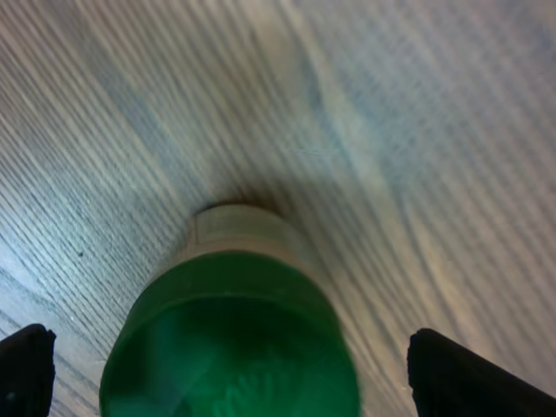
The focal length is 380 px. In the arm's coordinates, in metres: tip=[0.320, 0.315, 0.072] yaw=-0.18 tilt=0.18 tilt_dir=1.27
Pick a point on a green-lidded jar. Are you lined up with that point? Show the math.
Green-lidded jar: pixel (229, 351)
Going straight down, the gripper lands at: (239, 346)
Offset right in the image ≈ -0.002 m
Offset up in the image ≈ 0.005 m
Image right, in the arm's axes = (cos(yaw), sin(yaw)) = (cos(-0.18), sin(-0.18)) = (0.984, -0.179)
Image up, in the arm's axes = (-sin(yaw), cos(yaw)) = (0.179, 0.984)
Move = offset right × image right + offset up × image up = -0.002 × (0.984, -0.179) + 0.005 × (0.179, 0.984) = (-0.001, 0.005) m
Target = tip + move = (0.320, 0.315) + (-0.001, 0.005) = (0.319, 0.320) m
Length of the move = √((-0.001)² + 0.005²) = 0.005 m
Lined up (within 0.02 m)? 0.005 < 0.02, so yes
